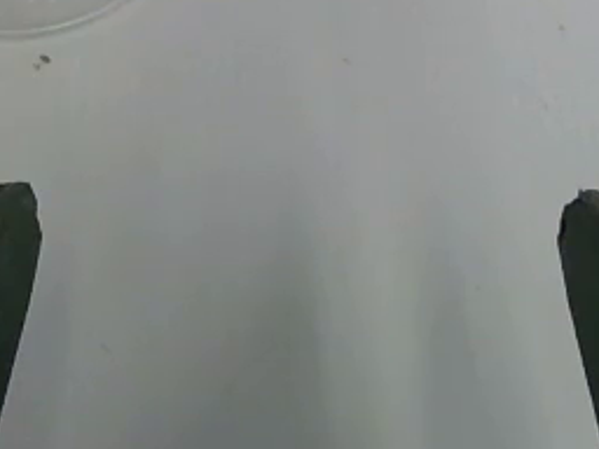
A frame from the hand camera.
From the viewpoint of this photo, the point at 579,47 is 25.9 cm away.
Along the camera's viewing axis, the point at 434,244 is 23.2 cm out.
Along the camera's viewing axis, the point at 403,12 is 26.0 cm out.
